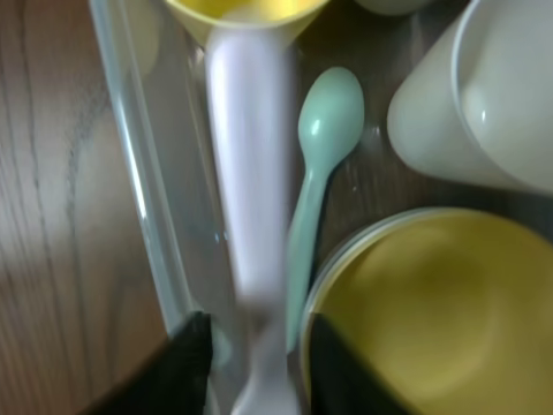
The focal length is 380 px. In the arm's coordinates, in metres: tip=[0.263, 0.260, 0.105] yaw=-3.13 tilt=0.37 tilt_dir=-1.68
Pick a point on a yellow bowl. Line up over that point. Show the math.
Yellow bowl: at (449, 294)
Where the gripper would land: (247, 254)
Error right in the picture ≈ 0.106 m
Error up in the picture ≈ -0.017 m
Picture right, in the arm's axes = (cos(yaw), sin(yaw)) = (cos(-3.13), sin(-3.13)) = (-1.000, -0.012)
Picture up, in the arm's axes = (-sin(yaw), cos(yaw)) = (0.012, -1.000)
Move = error right × picture right + error up × picture up = 0.106 × (-1.000, -0.012) + (-0.017) × (0.012, -1.000) = (-0.106, 0.016) m
Goal = tip + move = (0.263, 0.260) + (-0.106, 0.016) = (0.157, 0.276) m
Distance to move = √((-0.106)² + 0.016²) = 0.107 m
Already lined up (within 0.02 m)? 0.107 ≥ 0.02, so no
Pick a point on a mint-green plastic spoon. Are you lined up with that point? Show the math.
Mint-green plastic spoon: at (332, 113)
Where the gripper would land: (247, 254)
Error right in the picture ≈ 0.044 m
Error up in the picture ≈ 0.076 m
Picture right, in the arm's axes = (cos(yaw), sin(yaw)) = (cos(-3.13), sin(-3.13)) = (-1.000, -0.012)
Picture up, in the arm's axes = (-sin(yaw), cos(yaw)) = (0.012, -1.000)
Move = error right × picture right + error up × picture up = 0.044 × (-1.000, -0.012) + 0.076 × (0.012, -1.000) = (-0.043, -0.077) m
Goal = tip + move = (0.263, 0.260) + (-0.043, -0.077) = (0.220, 0.183) m
Distance to move = √((-0.043)² + (-0.077)²) = 0.088 m
Lined up (within 0.02 m)? 0.088 ≥ 0.02, so no
